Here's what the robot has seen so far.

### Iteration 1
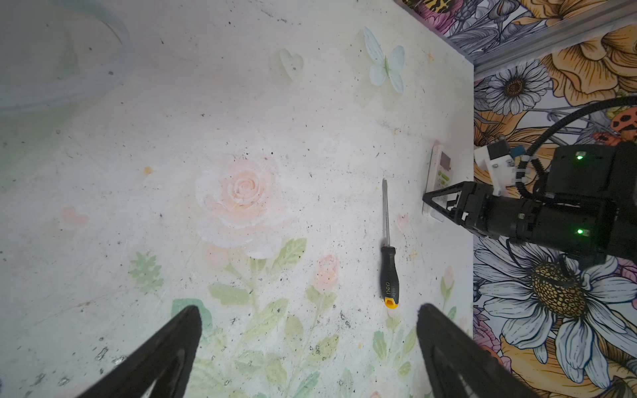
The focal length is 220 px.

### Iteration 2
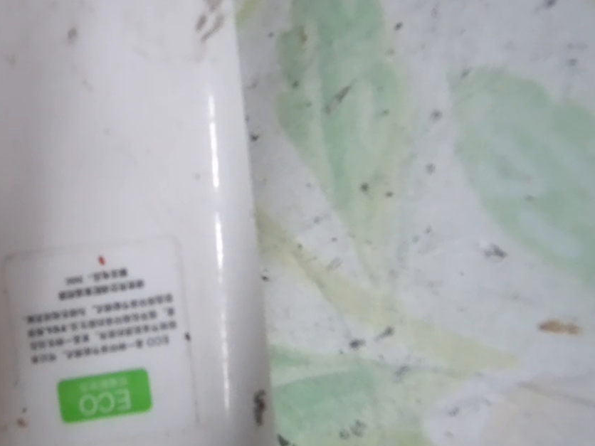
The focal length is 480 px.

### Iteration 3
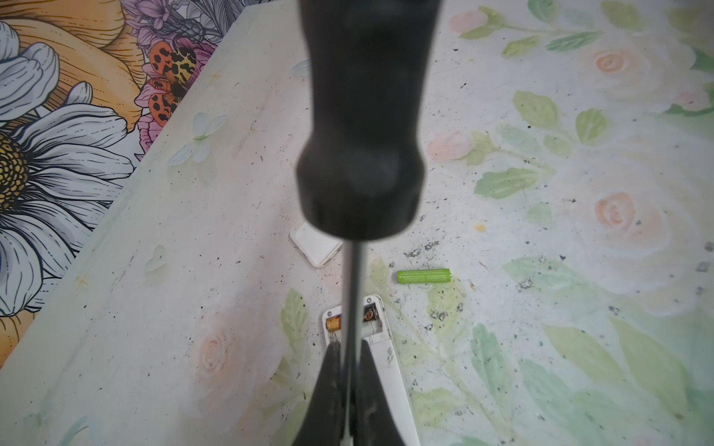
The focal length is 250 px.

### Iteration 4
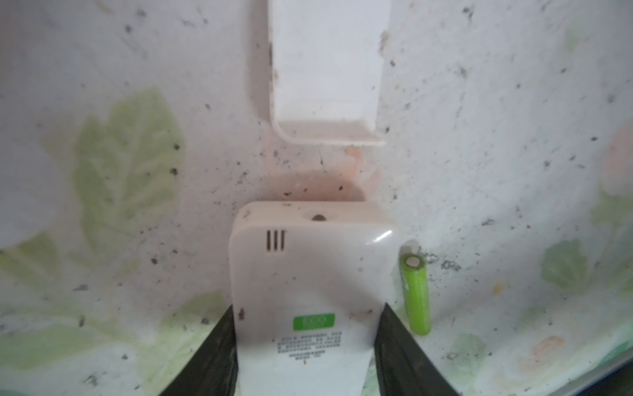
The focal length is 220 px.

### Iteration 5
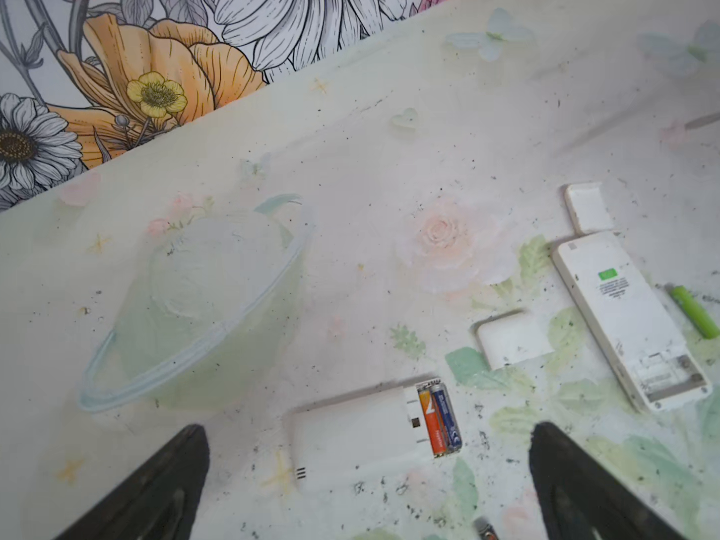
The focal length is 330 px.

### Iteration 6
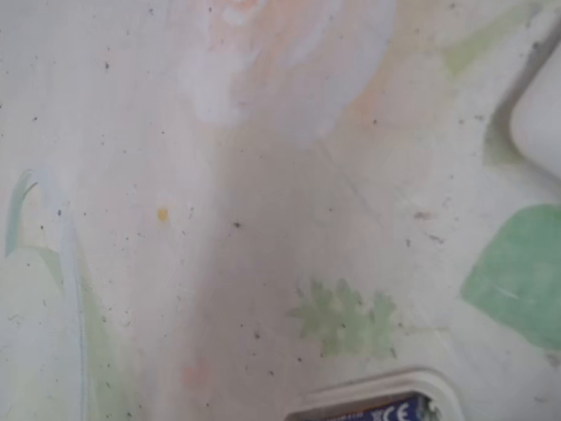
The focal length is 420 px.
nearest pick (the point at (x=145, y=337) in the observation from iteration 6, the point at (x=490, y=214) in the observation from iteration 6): The point at (x=490, y=214) in the observation from iteration 6.
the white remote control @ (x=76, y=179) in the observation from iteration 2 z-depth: 7.0 centimeters.
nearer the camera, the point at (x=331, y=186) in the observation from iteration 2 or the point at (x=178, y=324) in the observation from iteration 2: The point at (x=178, y=324) in the observation from iteration 2.
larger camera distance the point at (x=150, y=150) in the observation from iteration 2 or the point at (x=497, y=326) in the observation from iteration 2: The point at (x=497, y=326) in the observation from iteration 2.
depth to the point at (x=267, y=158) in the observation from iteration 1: 25.5 centimeters.
